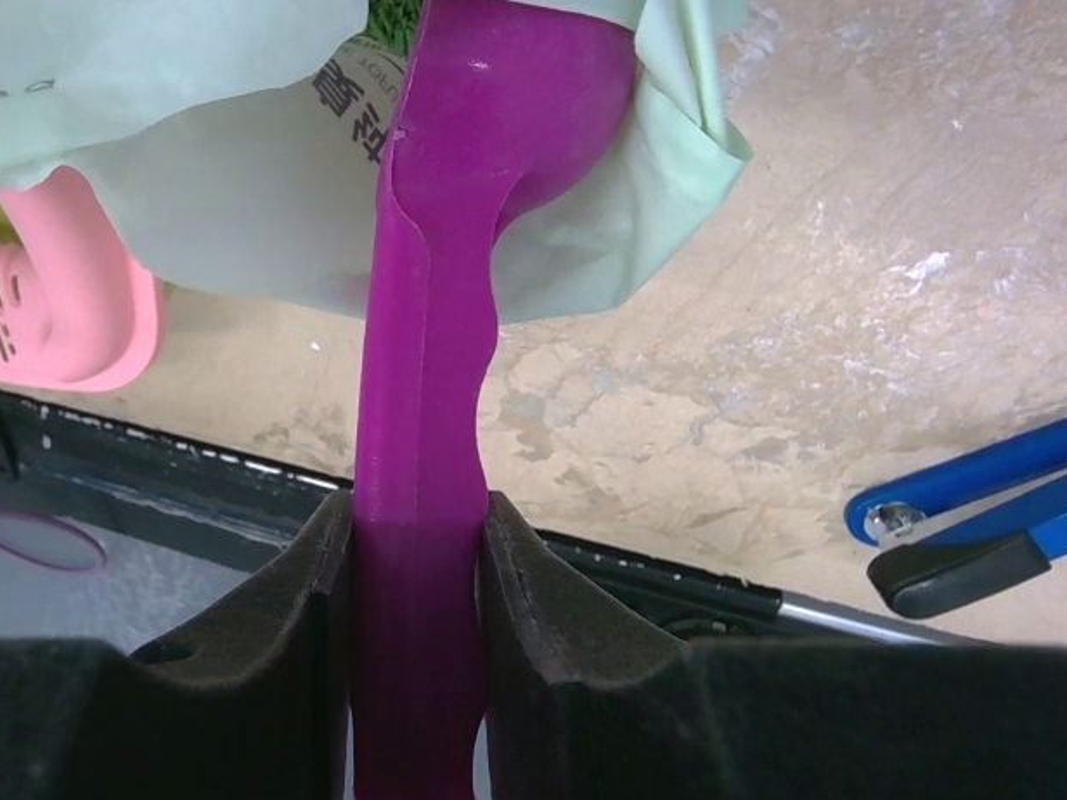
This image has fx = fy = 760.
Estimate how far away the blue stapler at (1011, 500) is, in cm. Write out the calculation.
True size ≈ 6.1 cm
Opposite edges: (991, 445), (1038, 573)
Size in pixels = sqrt((1038 - 991)^2 + (573 - 445)^2) = 136 px
Depth = focal length * true size / size in pixels = 760 * 6.1 / 136 = 34.1 cm
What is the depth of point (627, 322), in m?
0.36
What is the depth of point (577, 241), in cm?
15.2
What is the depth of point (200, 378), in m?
0.47
